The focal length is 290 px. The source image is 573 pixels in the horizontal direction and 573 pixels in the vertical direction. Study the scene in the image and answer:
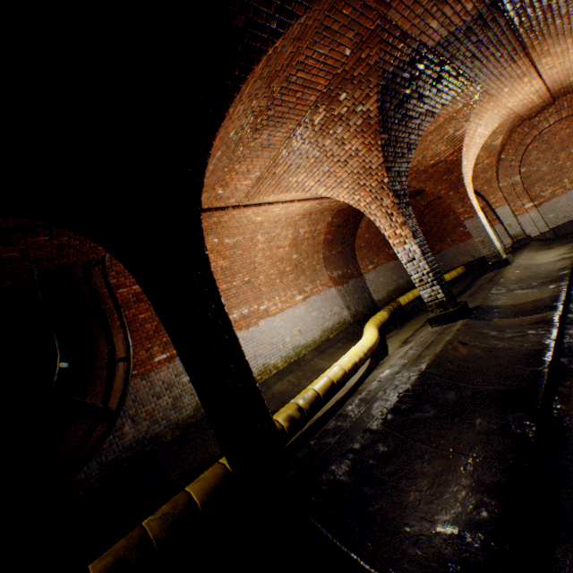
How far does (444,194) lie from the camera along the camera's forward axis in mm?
9539

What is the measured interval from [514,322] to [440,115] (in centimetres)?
538

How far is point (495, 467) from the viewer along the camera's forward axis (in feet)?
7.66

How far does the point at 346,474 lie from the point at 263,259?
7.28m

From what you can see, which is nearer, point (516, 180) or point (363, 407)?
point (363, 407)

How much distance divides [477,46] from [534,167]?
9637 mm

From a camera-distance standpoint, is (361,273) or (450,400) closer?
(450,400)

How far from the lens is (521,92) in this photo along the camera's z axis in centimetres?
794

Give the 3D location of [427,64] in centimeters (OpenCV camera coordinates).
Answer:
(240, -379, 488)

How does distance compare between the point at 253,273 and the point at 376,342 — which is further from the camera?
the point at 253,273

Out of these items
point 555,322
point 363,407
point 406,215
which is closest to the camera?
point 363,407

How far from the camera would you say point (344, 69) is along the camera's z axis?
4.15 metres

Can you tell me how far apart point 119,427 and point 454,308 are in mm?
7344

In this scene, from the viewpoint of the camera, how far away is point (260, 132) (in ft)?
15.2

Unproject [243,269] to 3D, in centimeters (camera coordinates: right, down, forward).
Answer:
(-131, -54, 884)

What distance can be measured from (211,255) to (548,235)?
13.3 metres

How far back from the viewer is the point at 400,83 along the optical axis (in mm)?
4820

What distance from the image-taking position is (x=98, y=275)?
5852mm

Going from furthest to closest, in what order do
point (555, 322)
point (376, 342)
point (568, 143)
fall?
point (568, 143), point (376, 342), point (555, 322)

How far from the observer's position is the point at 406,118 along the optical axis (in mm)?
5559

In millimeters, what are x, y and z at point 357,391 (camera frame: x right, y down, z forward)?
(1362, 2012, 5480)

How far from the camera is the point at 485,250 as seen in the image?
9.29 m

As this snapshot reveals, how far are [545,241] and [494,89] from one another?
23.9 feet
